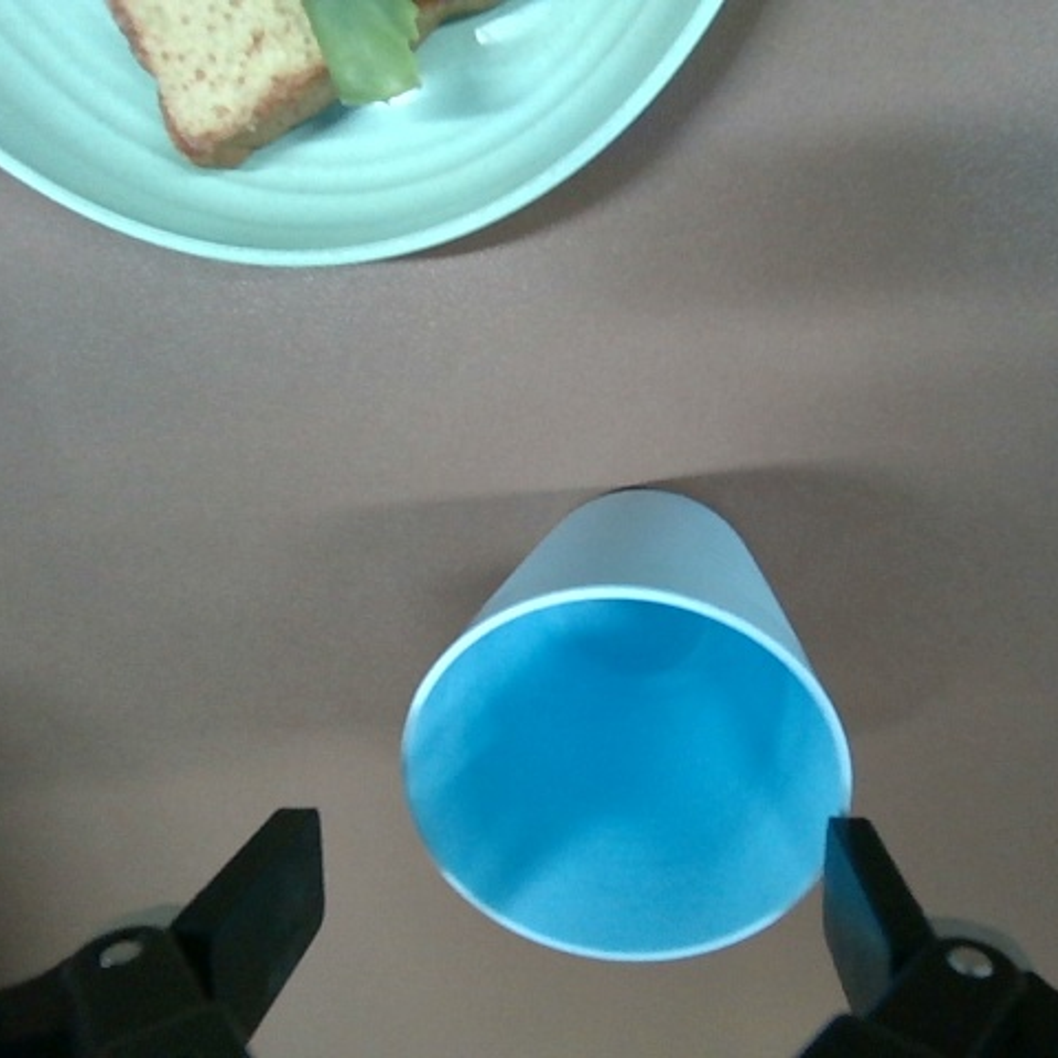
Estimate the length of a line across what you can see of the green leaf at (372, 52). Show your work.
Real size ≈ 1.6 cm
Endpoints: (322, 54), (415, 51)
Apparent size = √((415 − 322)² + (54 − 51)²) = 93 px
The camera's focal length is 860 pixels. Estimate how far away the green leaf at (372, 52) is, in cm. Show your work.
Distance from the camera = focal length × real size / apparent size = 860 × 1.6 / 93 = 14.8 cm
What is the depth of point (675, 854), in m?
0.176
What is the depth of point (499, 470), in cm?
21.4
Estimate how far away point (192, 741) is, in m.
0.250
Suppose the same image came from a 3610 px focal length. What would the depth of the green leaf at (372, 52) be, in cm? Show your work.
Distance from the camera = focal length × real size / apparent size = 3610 × 1.6 / 93 = 62.1 cm
